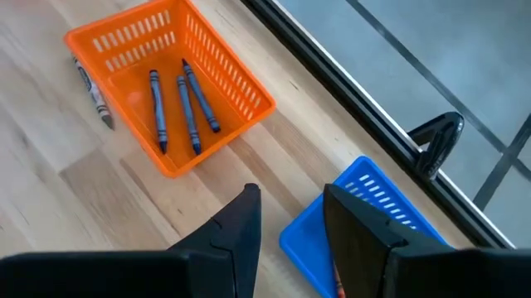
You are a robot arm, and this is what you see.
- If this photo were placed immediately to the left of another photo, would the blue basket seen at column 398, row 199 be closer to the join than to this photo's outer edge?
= yes
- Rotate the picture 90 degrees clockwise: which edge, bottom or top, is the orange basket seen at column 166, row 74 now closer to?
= top
